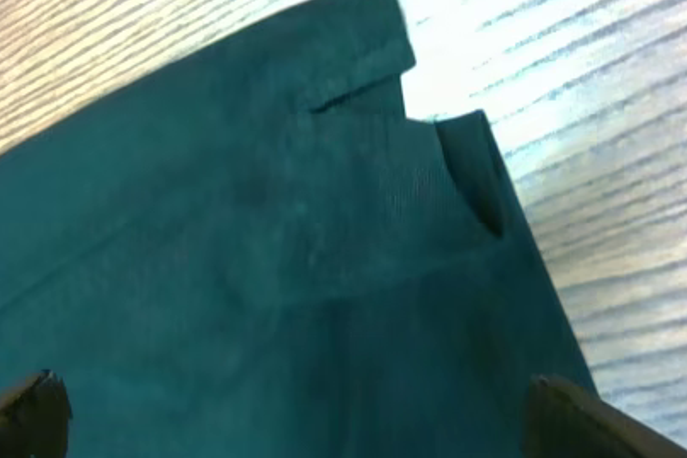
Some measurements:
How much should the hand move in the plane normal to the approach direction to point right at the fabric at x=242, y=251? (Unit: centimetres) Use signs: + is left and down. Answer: [2.0, 3.3]
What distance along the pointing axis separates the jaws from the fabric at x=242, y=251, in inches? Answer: 4.4
